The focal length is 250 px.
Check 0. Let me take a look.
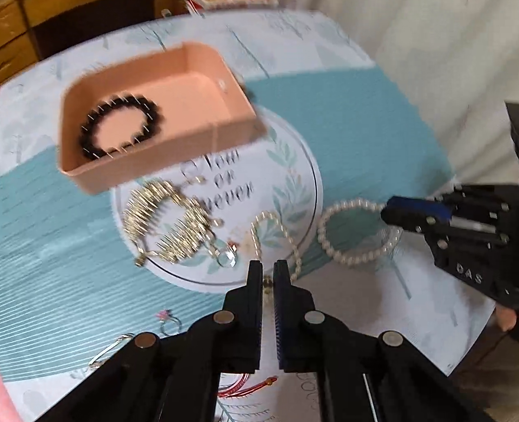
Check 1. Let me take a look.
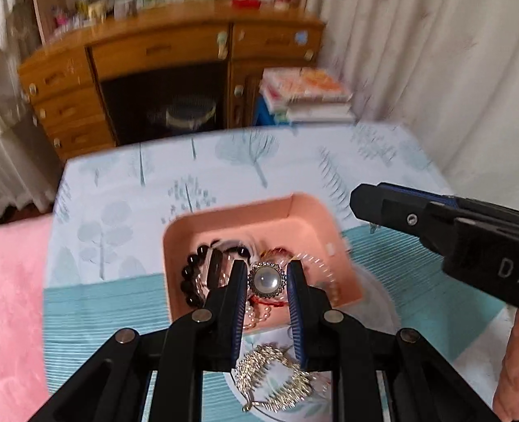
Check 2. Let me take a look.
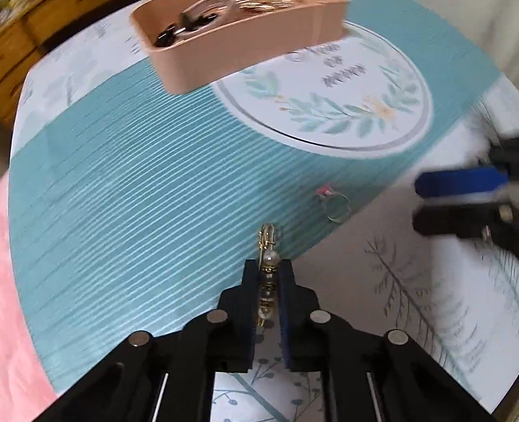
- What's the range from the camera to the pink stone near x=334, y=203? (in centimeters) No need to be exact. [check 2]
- Roughly 14 cm.
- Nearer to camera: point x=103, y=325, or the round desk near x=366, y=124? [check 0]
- Point x=103, y=325 is closest.
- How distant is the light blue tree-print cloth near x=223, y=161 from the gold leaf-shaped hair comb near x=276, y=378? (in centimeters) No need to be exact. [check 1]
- About 29 cm.
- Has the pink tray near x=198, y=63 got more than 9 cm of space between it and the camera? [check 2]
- Yes
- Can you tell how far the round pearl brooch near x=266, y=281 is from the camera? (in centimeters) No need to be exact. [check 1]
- It's about 13 cm away.
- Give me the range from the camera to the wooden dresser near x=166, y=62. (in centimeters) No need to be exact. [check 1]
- Looks like 72 cm.
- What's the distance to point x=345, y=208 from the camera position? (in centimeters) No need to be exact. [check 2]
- It's roughly 14 cm from the lens.
